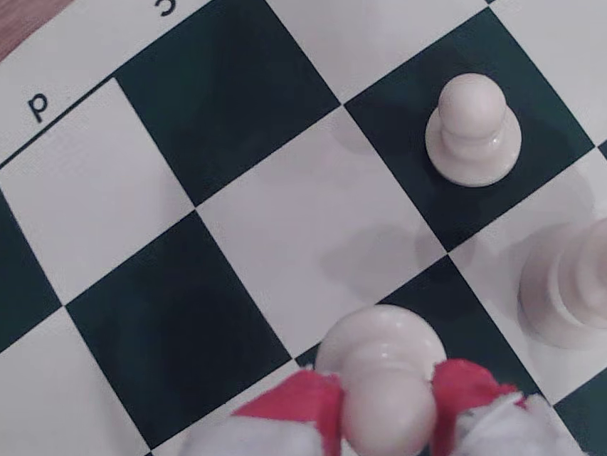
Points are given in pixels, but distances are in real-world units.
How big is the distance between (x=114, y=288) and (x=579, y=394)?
9.8cm

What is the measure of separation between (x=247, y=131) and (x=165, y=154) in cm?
1.8

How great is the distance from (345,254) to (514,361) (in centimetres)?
4.0

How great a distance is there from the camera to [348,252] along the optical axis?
17.4 centimetres

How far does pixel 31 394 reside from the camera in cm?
18.4

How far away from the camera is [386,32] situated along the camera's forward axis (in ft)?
0.584

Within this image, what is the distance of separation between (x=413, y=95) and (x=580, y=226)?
43 millimetres

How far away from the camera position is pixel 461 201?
6.75 inches

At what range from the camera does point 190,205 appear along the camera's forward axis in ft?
0.596

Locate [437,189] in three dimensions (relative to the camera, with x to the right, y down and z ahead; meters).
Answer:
(0.026, -0.008, 0.173)

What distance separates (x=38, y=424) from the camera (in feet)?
0.601

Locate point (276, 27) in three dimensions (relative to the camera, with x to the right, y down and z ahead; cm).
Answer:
(-0.6, -4.2, 18.3)

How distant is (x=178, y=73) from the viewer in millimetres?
186

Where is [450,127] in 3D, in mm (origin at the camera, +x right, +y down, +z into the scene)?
(25, -17, 148)

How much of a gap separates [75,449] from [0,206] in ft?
0.188

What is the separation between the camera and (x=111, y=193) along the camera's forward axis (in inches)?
7.30

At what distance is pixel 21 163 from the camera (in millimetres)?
191

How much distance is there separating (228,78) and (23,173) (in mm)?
52
